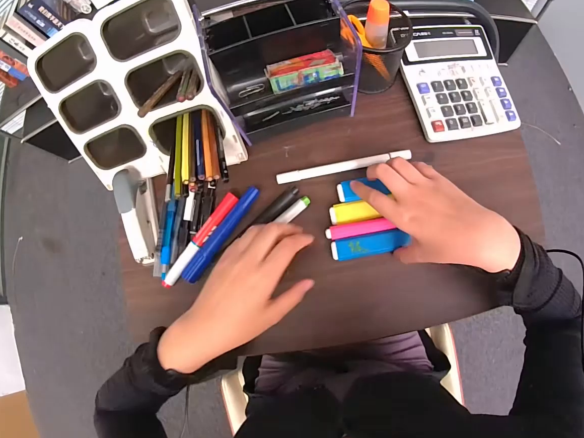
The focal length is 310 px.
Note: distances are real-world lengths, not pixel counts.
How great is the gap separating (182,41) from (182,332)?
0.903 ft

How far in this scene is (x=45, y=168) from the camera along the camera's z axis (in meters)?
1.359

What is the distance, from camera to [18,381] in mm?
1215

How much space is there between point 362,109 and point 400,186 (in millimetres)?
141

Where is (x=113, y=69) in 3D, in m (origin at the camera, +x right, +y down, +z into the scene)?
(-0.185, -0.161, 0.260)

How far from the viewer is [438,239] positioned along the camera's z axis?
253 millimetres

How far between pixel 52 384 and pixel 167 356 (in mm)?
1833

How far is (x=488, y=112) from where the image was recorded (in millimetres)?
332

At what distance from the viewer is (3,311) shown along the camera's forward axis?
1.291 metres

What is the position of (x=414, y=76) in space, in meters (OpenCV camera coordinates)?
(0.162, -0.184, 0.349)

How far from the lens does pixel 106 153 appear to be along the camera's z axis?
1.180 ft

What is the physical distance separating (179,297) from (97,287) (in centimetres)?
113.6

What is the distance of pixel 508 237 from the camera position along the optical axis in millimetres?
223

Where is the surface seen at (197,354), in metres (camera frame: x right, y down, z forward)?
(-0.085, 0.124, 0.254)

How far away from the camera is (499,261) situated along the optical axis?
22.7 cm

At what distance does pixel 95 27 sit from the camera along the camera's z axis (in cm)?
22.0

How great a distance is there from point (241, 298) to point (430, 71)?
0.360 metres

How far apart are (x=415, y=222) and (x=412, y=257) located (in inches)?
1.71
